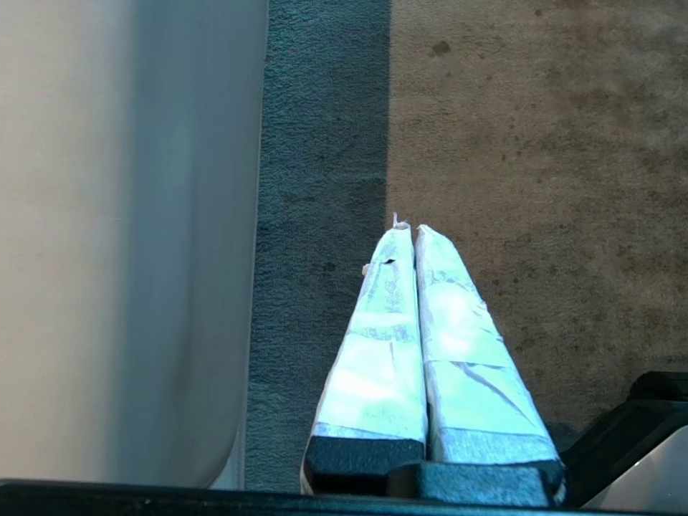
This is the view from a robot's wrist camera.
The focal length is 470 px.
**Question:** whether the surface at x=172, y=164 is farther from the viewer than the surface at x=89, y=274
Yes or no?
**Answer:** yes

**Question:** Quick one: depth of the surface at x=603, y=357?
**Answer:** 571 mm

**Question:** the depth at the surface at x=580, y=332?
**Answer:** 576 mm

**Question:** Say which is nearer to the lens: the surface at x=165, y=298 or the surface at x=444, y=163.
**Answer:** the surface at x=165, y=298

